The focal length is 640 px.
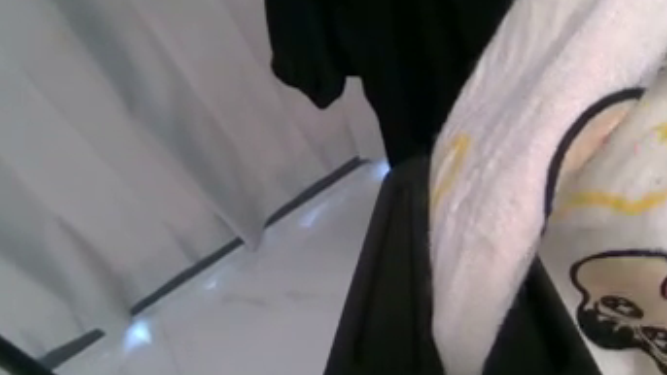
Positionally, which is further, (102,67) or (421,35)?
(102,67)

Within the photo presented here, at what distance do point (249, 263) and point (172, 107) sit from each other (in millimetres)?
455

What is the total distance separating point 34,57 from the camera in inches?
49.23

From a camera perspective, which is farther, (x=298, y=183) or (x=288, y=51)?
(x=298, y=183)

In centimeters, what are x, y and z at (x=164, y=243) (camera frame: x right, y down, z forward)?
(-41.6, 14.1, 161.3)

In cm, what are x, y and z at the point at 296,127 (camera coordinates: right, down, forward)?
(-8.8, -15.2, 161.7)

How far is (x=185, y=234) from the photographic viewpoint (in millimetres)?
1626

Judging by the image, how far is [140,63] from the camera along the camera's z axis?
4.426 ft

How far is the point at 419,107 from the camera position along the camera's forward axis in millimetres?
749

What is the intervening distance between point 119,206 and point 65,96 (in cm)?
30.8

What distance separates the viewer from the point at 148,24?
1.313 metres

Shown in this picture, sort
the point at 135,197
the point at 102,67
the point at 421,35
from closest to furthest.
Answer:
the point at 421,35 → the point at 102,67 → the point at 135,197

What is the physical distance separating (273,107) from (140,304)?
603 mm

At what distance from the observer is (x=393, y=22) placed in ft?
2.188

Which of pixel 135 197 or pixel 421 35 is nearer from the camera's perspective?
pixel 421 35

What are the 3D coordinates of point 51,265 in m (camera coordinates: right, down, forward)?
(-0.635, 0.177, 1.479)

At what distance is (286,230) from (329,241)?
13.2 centimetres

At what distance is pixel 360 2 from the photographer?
666mm

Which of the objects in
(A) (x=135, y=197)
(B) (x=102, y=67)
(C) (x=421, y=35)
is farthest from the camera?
(A) (x=135, y=197)

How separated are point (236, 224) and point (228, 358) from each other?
1.062 feet

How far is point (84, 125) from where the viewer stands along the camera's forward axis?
137.0 centimetres

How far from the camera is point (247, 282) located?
1609mm

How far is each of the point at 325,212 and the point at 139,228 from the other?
0.466 m
